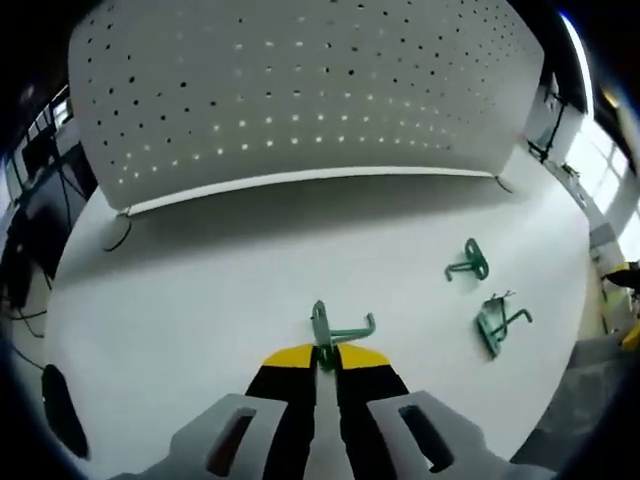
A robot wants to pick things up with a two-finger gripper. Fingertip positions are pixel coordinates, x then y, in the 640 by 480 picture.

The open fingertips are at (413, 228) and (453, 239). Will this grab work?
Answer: No

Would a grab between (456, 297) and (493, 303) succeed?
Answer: No

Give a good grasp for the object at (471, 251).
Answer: [[439, 251], [493, 272]]

